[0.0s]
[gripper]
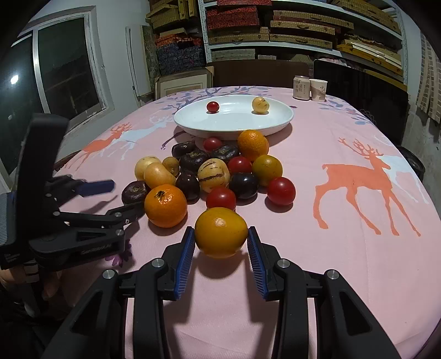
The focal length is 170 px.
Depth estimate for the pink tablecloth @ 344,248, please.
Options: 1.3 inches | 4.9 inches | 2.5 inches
4.9 inches
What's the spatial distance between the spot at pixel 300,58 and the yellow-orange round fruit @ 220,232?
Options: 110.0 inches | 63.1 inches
63.1 inches
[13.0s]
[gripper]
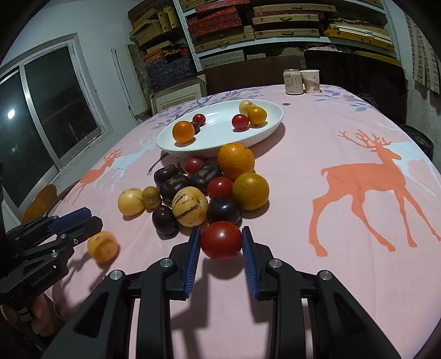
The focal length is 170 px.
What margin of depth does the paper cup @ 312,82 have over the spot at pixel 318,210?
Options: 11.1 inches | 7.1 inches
11.1 inches
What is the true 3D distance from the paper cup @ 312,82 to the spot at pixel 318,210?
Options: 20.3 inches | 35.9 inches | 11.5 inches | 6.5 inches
20.3 inches
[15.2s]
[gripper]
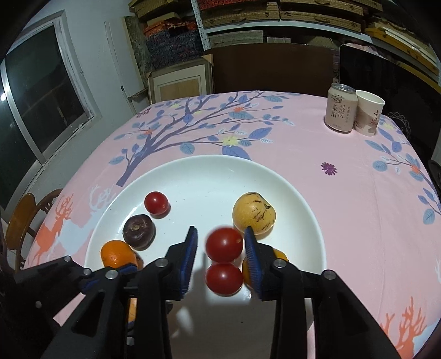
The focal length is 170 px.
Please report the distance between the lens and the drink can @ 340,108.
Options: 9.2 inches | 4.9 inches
9.2 inches
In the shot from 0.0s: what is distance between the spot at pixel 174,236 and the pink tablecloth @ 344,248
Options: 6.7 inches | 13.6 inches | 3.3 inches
6.7 inches
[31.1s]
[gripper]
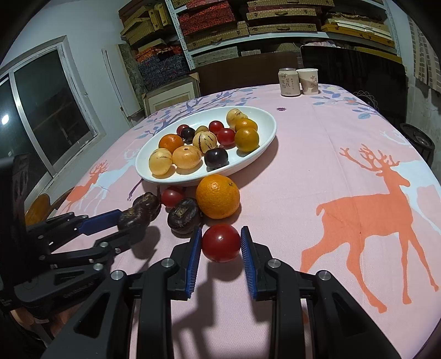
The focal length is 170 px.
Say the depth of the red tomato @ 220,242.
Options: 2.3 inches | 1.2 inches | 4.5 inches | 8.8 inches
4.5 inches
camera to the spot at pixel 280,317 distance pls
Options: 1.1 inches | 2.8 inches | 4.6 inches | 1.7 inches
1.7 inches
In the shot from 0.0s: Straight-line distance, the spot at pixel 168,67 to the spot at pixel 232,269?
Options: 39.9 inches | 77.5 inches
77.5 inches
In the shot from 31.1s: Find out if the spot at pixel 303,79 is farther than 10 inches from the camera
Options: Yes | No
Yes
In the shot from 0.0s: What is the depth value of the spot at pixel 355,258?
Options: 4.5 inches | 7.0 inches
4.5 inches
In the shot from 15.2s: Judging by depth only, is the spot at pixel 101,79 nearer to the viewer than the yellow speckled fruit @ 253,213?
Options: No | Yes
No
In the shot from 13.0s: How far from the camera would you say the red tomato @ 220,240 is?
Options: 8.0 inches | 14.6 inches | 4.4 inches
4.4 inches
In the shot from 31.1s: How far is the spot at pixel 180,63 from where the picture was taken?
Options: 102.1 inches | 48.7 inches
48.7 inches
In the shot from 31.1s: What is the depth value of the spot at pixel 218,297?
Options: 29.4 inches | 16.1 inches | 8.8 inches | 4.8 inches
4.8 inches
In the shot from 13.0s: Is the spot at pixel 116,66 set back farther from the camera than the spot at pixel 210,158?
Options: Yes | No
Yes
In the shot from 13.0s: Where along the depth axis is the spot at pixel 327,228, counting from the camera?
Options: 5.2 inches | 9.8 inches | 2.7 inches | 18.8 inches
5.2 inches
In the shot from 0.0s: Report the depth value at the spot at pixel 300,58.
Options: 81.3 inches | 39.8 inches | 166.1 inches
39.8 inches
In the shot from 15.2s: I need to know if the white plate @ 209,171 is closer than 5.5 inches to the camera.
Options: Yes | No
No
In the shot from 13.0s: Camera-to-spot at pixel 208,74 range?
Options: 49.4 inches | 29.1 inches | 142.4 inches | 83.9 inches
49.4 inches
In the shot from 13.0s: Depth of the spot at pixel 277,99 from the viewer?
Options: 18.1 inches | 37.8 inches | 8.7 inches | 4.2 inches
18.1 inches
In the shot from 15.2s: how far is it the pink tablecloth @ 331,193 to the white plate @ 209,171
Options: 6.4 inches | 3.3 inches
6.4 inches
